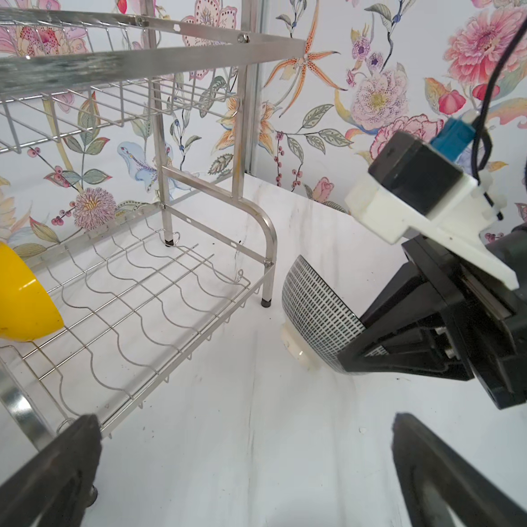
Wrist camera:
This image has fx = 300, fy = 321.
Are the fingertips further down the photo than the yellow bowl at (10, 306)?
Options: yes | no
yes
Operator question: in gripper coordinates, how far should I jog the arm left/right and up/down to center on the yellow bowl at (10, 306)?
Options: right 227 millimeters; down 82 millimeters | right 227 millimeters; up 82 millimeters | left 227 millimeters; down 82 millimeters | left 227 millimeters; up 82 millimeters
left 227 millimeters; down 82 millimeters
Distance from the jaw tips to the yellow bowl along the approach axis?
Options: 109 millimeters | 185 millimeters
185 millimeters
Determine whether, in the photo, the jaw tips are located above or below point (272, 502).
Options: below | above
above
